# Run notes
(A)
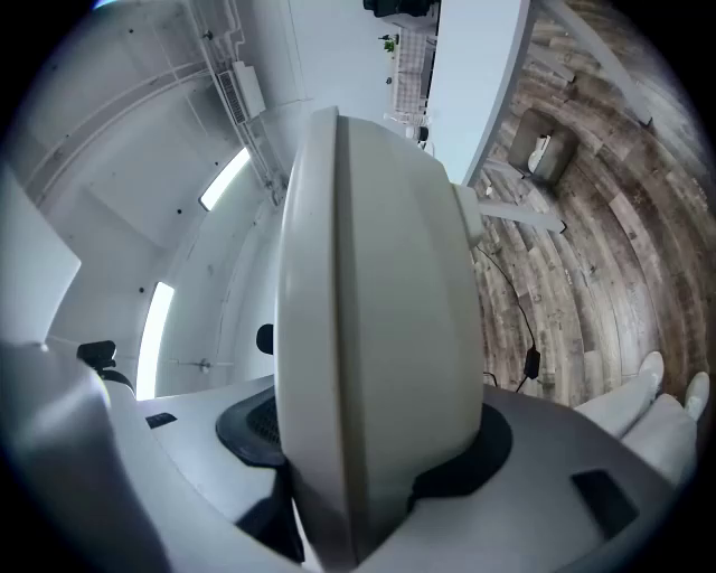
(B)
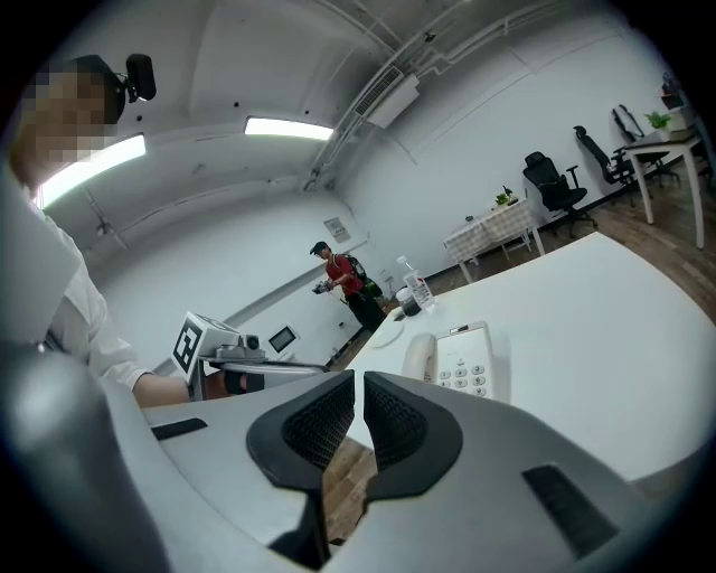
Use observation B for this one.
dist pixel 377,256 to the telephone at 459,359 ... 3.6 metres.
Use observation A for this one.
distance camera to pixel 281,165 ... 3.0 metres.
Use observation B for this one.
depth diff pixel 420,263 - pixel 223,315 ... 1.6 metres.
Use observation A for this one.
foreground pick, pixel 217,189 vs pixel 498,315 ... Pixel 498,315.
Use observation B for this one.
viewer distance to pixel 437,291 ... 2.6 metres.
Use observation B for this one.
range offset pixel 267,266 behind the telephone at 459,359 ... 2.0 metres.
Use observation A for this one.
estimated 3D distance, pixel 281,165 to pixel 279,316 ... 4.2 metres.
